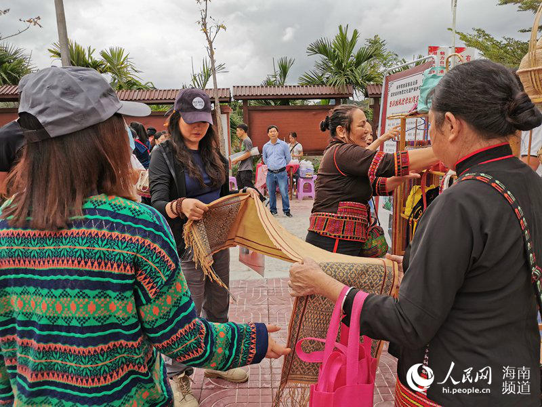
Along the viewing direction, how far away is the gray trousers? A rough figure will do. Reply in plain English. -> From where the picture was taken, the gray trousers is about 2.8 meters away.
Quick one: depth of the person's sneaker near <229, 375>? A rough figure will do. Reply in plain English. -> Relative to the camera, the person's sneaker near <229, 375> sits at a depth of 2.8 meters.
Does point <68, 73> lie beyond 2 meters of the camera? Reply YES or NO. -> NO
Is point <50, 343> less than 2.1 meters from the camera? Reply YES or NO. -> YES
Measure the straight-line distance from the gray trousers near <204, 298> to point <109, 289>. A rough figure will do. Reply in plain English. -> Point <109, 289> lies at a distance from the gray trousers near <204, 298> of about 1.4 meters.
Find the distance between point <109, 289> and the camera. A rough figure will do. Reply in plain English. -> In camera coordinates, point <109, 289> has a depth of 1.4 meters.
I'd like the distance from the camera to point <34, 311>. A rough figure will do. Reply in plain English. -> Seen from the camera, point <34, 311> lies at a depth of 1.4 meters.
